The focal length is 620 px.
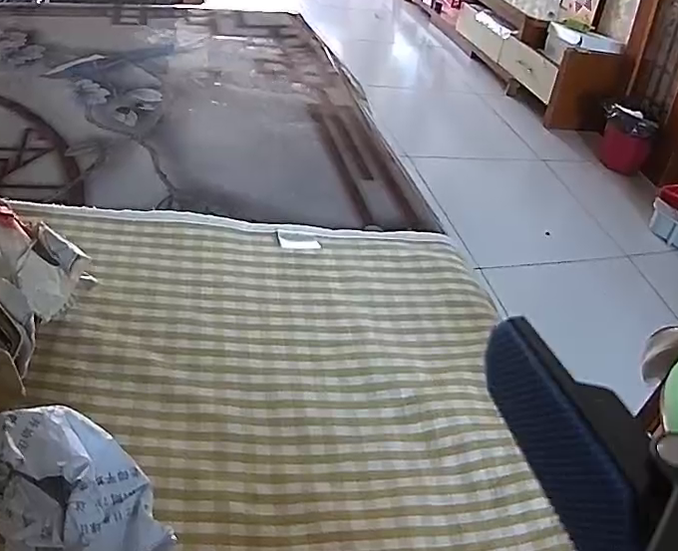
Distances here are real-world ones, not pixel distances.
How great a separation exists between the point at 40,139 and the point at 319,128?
22.8 centimetres

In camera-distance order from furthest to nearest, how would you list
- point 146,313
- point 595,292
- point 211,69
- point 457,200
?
point 457,200
point 595,292
point 211,69
point 146,313

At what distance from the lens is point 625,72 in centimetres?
239.7

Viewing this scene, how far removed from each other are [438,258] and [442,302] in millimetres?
41

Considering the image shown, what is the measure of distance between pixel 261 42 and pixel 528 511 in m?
0.558

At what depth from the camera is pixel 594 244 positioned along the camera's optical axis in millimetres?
1866

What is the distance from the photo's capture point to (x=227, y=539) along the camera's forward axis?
224 mm

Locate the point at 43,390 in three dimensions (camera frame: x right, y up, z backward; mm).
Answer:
(-130, -57, -254)

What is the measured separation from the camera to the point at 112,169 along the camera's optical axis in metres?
0.400

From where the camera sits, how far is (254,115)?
502 millimetres

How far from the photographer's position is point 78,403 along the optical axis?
0.834ft

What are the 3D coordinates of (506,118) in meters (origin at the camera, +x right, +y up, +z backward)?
(0.731, 0.644, -2.516)

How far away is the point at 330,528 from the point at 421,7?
373.2 centimetres

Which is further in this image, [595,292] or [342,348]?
[595,292]

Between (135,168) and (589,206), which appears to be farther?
(589,206)

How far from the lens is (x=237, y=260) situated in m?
0.352

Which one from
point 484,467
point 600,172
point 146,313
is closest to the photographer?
point 484,467

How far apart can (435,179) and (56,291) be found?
1.855 m

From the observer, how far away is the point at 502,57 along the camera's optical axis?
108.00 inches

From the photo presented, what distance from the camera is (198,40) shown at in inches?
24.26

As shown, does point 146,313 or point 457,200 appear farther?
point 457,200

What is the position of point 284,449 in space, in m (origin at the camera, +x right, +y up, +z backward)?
(-0.021, -0.077, -0.262)

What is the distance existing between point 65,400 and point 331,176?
0.853 ft
